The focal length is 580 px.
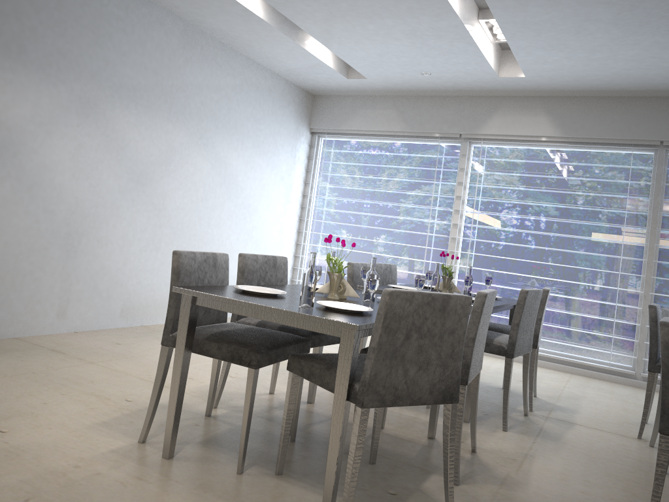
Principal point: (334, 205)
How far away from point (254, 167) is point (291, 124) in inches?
31.2

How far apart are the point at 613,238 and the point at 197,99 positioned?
12.8 feet

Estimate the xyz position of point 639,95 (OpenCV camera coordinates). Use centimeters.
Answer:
(268, -97, 507)

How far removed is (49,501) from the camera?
173 cm

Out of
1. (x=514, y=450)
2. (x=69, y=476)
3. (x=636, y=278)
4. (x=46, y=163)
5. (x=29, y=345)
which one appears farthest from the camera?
(x=636, y=278)

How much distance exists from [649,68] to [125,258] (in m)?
4.26

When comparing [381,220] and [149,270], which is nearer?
[149,270]

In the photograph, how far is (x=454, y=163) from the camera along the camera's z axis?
597 cm

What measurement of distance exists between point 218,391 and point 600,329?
3.80 meters

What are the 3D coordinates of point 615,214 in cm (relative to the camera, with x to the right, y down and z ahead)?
(254, 8, 524)

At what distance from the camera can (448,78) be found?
5342 millimetres

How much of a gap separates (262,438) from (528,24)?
309 centimetres

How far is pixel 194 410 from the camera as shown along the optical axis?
2731 millimetres

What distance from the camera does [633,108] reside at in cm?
512

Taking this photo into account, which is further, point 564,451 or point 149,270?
point 149,270

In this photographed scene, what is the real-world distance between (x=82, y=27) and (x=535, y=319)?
11.4 feet

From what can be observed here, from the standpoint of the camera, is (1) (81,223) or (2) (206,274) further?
(1) (81,223)

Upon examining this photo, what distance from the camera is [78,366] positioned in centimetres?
322

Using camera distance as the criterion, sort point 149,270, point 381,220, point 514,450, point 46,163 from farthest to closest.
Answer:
point 381,220 → point 149,270 → point 46,163 → point 514,450

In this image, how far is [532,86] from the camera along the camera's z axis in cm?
524

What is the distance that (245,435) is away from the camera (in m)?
2.10

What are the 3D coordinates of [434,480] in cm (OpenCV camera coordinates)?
(40, 109, 228)

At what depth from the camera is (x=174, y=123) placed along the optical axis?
15.6 feet
